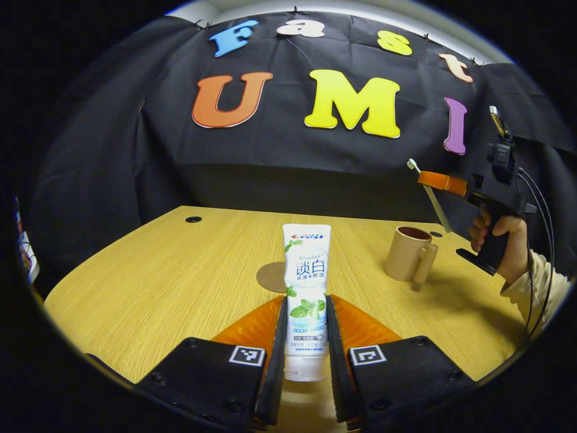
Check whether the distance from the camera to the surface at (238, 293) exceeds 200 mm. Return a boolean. True
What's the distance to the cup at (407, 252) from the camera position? 27.2 cm
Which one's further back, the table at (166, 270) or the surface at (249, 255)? The surface at (249, 255)
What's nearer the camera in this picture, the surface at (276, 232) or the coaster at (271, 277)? The coaster at (271, 277)
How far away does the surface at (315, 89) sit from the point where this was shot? 51.9 cm
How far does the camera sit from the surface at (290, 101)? 53.6 cm
